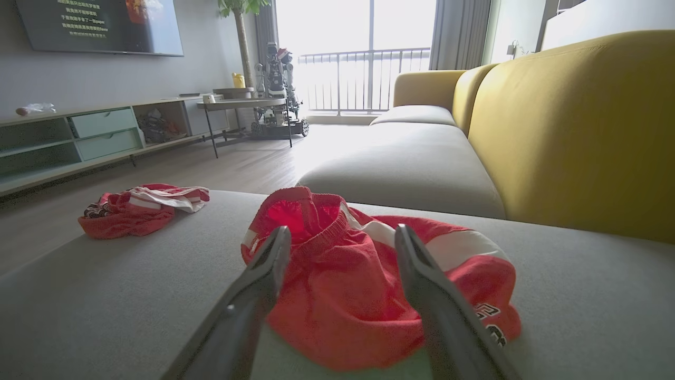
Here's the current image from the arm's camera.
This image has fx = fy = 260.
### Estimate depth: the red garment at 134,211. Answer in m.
0.410 m or so.

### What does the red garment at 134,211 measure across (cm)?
I'd estimate 8.0 cm.

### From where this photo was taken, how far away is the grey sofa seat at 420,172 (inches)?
I'd say 27.5 in.

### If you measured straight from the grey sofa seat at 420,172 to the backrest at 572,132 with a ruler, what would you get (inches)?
Approximately 12.8 in.

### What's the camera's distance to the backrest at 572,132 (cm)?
It's roughly 42.8 cm from the lens.

